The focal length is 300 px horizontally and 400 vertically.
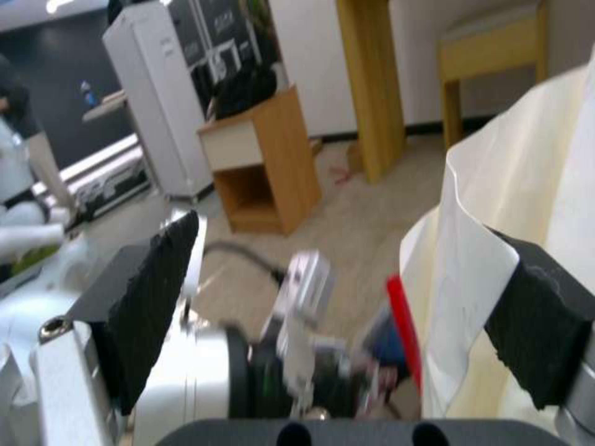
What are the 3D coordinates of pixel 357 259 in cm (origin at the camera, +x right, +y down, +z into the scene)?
(20.9, 9.6, 105.8)

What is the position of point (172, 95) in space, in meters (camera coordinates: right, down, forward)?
(-0.879, -0.672, 2.119)

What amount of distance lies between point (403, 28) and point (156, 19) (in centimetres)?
157.9

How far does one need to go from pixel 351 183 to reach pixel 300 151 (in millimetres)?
315

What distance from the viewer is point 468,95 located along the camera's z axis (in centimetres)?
146.2

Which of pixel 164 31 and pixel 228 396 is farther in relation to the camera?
pixel 164 31

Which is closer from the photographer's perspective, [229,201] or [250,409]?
[250,409]

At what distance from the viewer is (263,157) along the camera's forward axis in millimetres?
1257

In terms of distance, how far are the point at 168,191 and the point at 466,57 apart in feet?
7.215

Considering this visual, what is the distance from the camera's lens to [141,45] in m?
1.954

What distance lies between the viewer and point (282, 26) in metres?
2.031

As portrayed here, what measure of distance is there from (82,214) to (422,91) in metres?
3.108

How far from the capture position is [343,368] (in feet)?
0.793

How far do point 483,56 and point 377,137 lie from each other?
1.523ft

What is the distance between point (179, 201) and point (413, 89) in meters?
1.819

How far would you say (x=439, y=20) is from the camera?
4.688 ft

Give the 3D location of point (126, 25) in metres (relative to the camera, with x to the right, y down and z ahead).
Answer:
(-1.097, -0.950, 1.928)

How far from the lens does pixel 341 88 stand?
1.931 m

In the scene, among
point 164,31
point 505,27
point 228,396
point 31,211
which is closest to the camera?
point 228,396

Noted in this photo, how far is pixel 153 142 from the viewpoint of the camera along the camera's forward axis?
234.3 cm

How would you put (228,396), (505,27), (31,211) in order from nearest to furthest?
(228,396) → (505,27) → (31,211)

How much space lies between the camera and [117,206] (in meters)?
3.145
